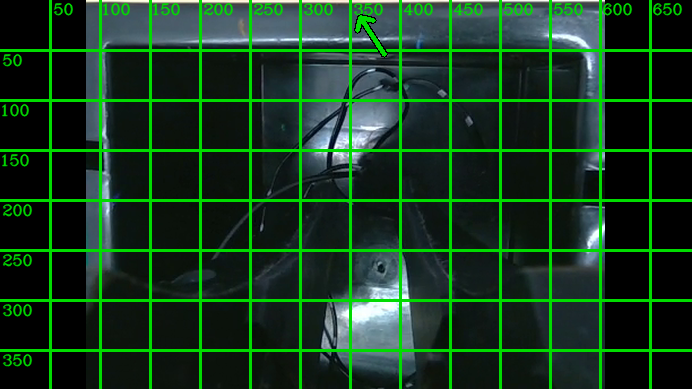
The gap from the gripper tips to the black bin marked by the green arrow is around 7.4 cm.
